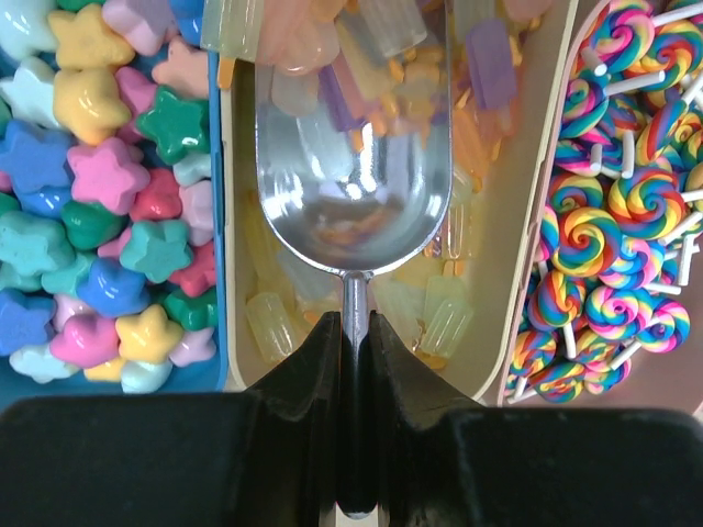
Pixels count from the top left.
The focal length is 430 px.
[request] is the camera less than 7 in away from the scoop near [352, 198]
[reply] Yep.
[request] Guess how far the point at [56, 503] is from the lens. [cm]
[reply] 2.9 cm.
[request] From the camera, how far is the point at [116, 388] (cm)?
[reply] The point at [116, 388] sits about 17.7 cm away.
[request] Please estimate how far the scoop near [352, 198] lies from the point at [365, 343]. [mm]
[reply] About 43 mm apart.
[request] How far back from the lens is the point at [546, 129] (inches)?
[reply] The point at [546, 129] sits about 5.4 in away.
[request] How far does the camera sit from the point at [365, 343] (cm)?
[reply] That's 12.1 cm.
